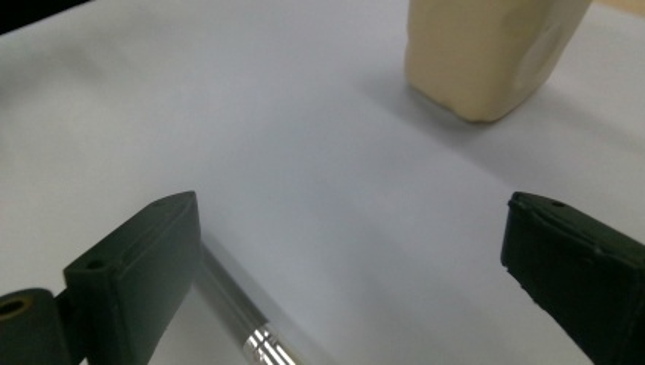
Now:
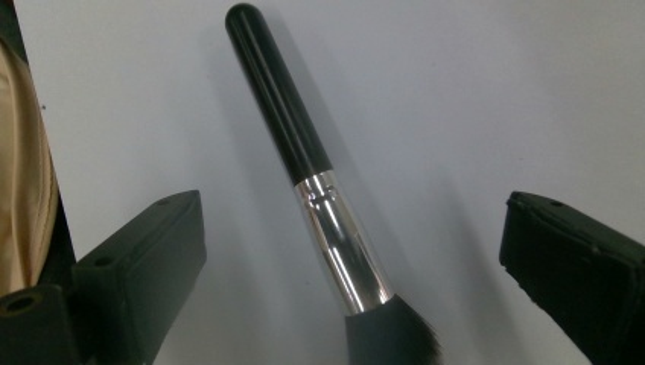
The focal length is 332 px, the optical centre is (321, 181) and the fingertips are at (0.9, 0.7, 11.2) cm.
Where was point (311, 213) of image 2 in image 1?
[259, 364]
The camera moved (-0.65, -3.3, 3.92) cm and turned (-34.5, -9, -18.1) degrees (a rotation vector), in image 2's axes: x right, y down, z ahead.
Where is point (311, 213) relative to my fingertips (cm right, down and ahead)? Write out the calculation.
Same point in image 1: (259, 364)
Lens distortion: small
With the camera's turn undone = (259, 364) rotated by (34.5, 9, 18.1) degrees = (299, 133)
Parallax in y = 133 - 213 = -80 px
Pixels from centre = 133 - 181 = -48 px
Depth = (focal length * move down - pixels from centre * move ahead) / parallax = (332 * (-3.3) - (-48) * 3.92) / (-80) = (-1095.6 - (-188.16)) / (-80) = -907.44 / (-80) = 11.3 cm
Right of the camera = (x - centre x) * depth / focal length = (311 - 321) * 11.3 / 332 = -0.3 cm
Down from the camera = (y - centre y) * depth / focal length = (213 - 181) * 11.3 / 332 = 1.1 cm
Offset = (right, down, depth) - fingertips = (-0.3, 1.1, 11.3) - (0.9, 0.7, 11.2) = (-1.2, 0.4, 0.1) cm
Would closing now pinch that exact spot? yes
